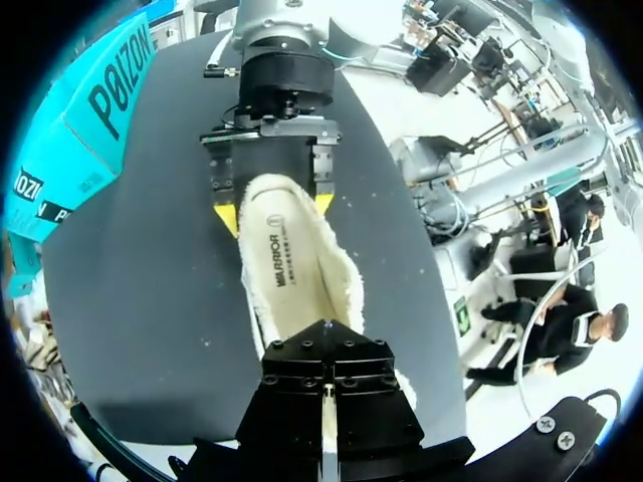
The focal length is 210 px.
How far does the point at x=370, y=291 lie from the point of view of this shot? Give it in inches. 9.8
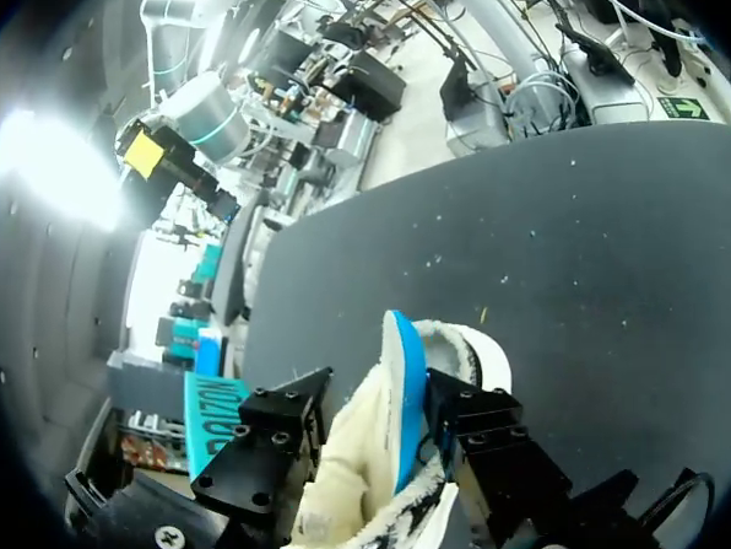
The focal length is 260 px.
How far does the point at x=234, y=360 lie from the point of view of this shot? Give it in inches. 48.3
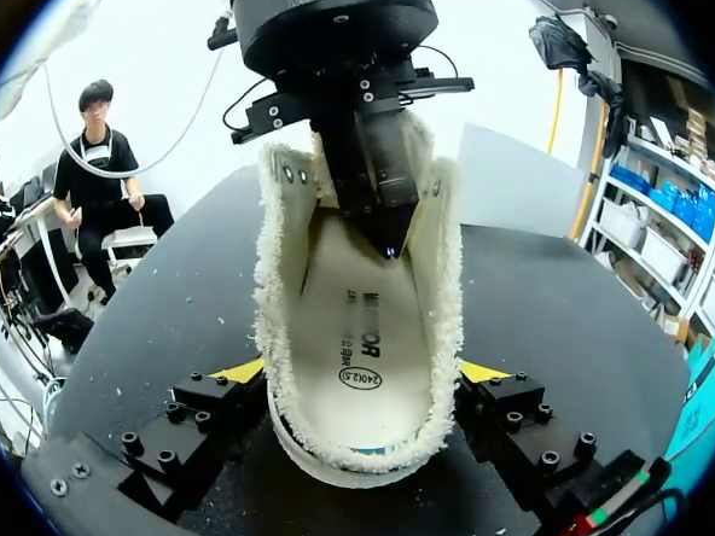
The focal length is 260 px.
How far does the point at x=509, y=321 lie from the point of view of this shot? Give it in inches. 6.6
